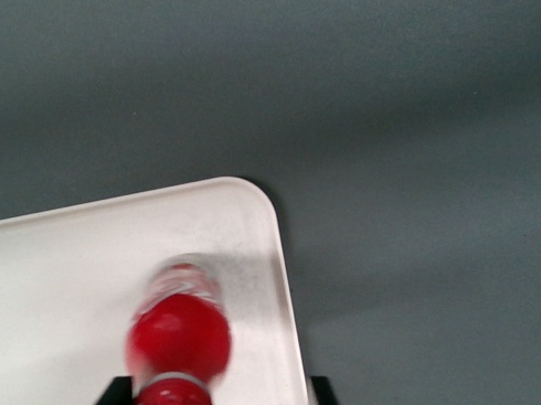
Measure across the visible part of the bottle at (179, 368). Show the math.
Physical size ≈ 3.7 cm
Opposite edges: (128, 368), (225, 368)
Apparent size = 225 - 128 = 97 px
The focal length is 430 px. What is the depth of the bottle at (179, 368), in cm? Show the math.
Depth = focal length · physical size / apparent size = 430 · 3.7 / 97 = 16.4 cm
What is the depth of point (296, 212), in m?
0.301
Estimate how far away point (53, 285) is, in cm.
30.9
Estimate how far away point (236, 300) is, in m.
0.310
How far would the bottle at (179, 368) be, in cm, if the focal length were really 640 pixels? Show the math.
Depth = focal length · physical size / apparent size = 640 · 3.7 / 97 = 24.4 cm
